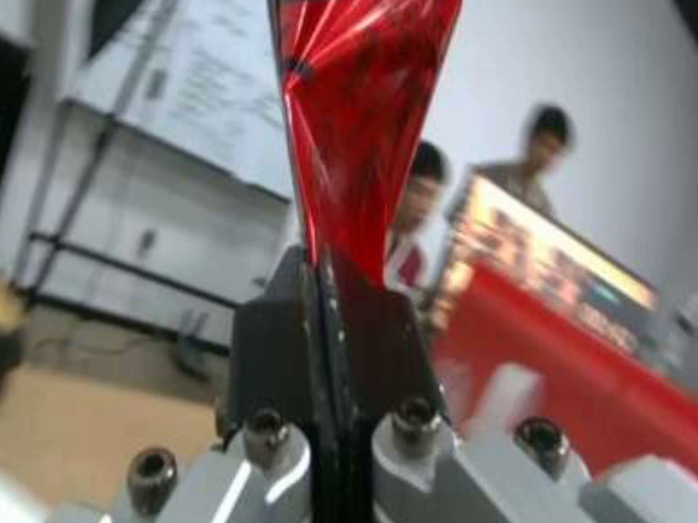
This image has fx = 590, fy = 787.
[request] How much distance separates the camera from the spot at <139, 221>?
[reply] 264.4 centimetres.
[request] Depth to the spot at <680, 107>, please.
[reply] 485.5 centimetres.
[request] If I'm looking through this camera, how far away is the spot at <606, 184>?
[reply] 461.6 centimetres.
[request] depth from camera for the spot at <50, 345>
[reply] 224.3 centimetres.
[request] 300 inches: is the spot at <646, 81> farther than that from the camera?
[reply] No.
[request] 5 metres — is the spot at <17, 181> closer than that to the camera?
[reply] Yes.
